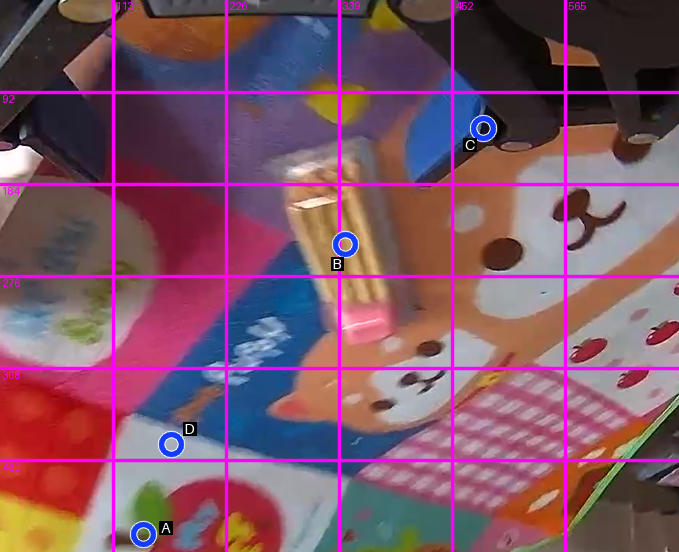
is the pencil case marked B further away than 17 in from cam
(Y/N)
N.

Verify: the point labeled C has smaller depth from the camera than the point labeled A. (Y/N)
Y.

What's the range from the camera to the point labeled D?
The z-distance from the camera to the point labeled D is 15.4 in.

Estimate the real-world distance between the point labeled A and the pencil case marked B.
From the point labeled A to the pencil case marked B it is 11.5 in.

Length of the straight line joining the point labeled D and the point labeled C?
As the crow flies, the point labeled D to the point labeled C is 14.0 in.

